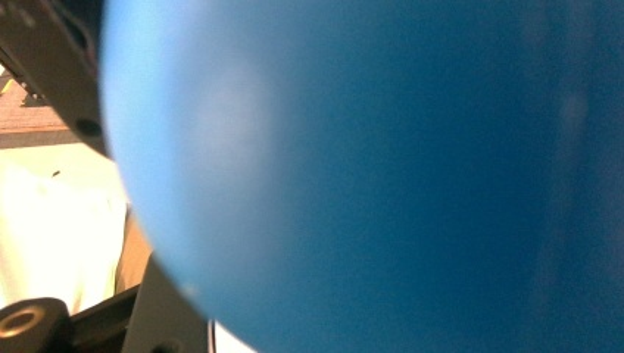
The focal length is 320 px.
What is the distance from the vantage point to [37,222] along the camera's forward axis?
36.3 cm

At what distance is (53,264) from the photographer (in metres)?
0.34

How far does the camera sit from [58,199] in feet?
1.32

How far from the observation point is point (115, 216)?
413 millimetres

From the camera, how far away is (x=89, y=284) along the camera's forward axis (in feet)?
1.15

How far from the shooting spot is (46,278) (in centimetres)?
33.0

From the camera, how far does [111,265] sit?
1.227 ft

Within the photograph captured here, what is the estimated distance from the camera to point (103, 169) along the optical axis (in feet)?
3.70

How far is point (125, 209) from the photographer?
0.43 m
